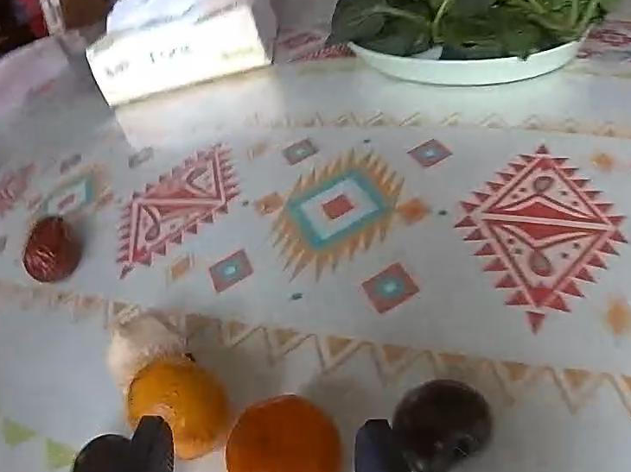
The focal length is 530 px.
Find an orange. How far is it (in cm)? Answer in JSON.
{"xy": [284, 443], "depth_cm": 13.5}
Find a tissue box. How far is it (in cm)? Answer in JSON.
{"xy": [232, 34], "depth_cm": 34.8}
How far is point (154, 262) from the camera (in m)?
0.250
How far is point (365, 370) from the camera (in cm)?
17.5
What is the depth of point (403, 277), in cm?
19.7
